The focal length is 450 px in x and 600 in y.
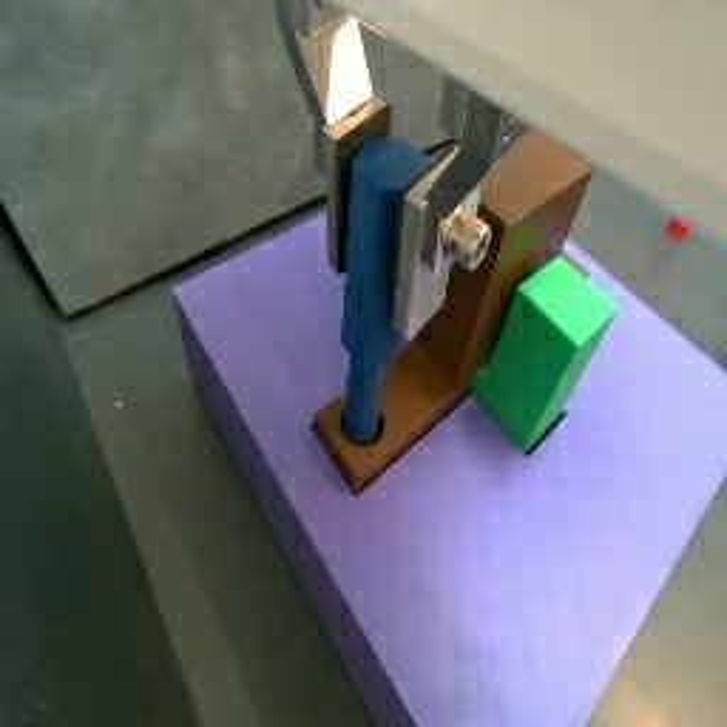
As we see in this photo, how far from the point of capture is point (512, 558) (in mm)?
179

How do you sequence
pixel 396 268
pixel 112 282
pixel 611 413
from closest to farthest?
pixel 396 268, pixel 611 413, pixel 112 282

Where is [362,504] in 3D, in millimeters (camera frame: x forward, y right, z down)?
(186, 3, 43)

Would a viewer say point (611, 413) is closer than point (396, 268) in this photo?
No

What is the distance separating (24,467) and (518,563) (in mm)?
194

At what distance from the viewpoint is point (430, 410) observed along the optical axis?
0.660 feet

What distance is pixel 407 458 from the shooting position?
199mm

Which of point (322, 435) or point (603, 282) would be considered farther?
point (603, 282)

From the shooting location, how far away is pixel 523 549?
0.181m

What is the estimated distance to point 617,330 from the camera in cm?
25.6

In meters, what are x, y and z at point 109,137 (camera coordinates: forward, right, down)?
(0.295, -0.164, -0.115)

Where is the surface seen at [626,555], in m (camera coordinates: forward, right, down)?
(0.185, 0.114, 0.059)

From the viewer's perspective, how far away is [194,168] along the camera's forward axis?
1.060ft

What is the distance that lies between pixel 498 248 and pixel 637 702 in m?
0.177

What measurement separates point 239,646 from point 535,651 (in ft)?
0.419

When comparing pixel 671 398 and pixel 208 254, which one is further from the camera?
pixel 208 254

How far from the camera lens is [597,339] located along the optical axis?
18.2 centimetres

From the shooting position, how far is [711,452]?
21.7 centimetres

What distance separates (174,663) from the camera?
0.195 meters

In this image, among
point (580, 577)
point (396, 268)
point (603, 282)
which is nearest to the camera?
point (396, 268)

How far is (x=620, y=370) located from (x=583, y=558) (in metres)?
0.095

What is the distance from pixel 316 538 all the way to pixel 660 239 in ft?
1.316

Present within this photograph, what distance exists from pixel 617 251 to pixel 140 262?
39.3cm
